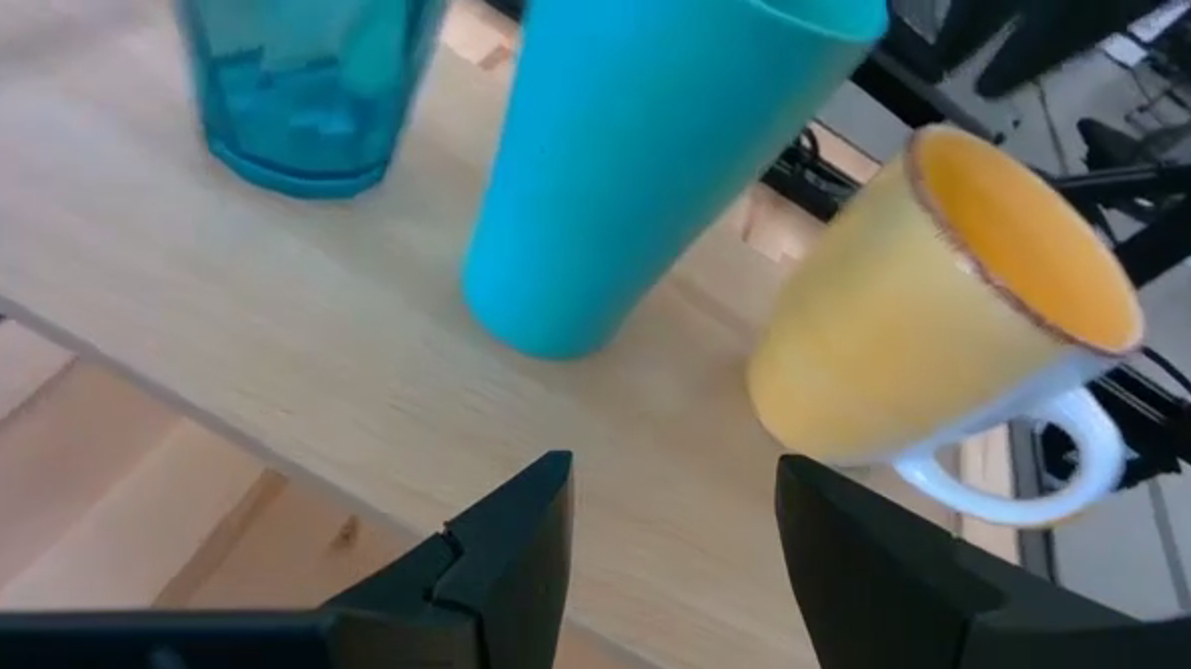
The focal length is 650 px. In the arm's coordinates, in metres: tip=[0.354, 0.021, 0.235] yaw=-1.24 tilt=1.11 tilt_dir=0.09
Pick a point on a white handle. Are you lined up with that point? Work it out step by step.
White handle: at (1069, 409)
Where the gripper would land if lowered vertically: (513, 636)
Gap right in the image ≈ 0.133 m
Gap up in the image ≈ 0.056 m
Image right, in the arm's axes = (cos(yaw), sin(yaw)) = (cos(-1.24), sin(-1.24)) = (0.325, -0.946)
Image up, in the arm's axes = (-sin(yaw), cos(yaw)) = (0.946, 0.325)
Move = gap right × image right + gap up × image up = 0.133 × (0.325, -0.946) + 0.056 × (0.946, 0.325) = (0.096, -0.108) m
Target = tip + move = (0.354, 0.021) + (0.096, -0.108) = (0.450, -0.087) m
Distance to move = √(0.096² + (-0.108)²) = 0.144 m
Lined up (within 0.02 m)? 0.144 ≥ 0.02, so no
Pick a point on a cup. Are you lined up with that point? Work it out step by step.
Cup: at (959, 311)
Where the gripper would land if lowered vertically: (513, 636)
Gap right in the image ≈ 0.081 m
Gap up in the image ≈ 0.064 m
Image right, in the arm's axes = (cos(yaw), sin(yaw)) = (cos(-1.24), sin(-1.24)) = (0.325, -0.946)
Image up, in the arm's axes = (-sin(yaw), cos(yaw)) = (0.946, 0.325)
Move = gap right × image right + gap up × image up = 0.081 × (0.325, -0.946) + 0.064 × (0.946, 0.325) = (0.087, -0.056) m
Target = tip + move = (0.354, 0.021) + (0.087, -0.056) = (0.441, -0.035) m
Distance to move = √(0.087² + (-0.056)²) = 0.103 m
Lined up (within 0.02 m)? 0.103 ≥ 0.02, so no
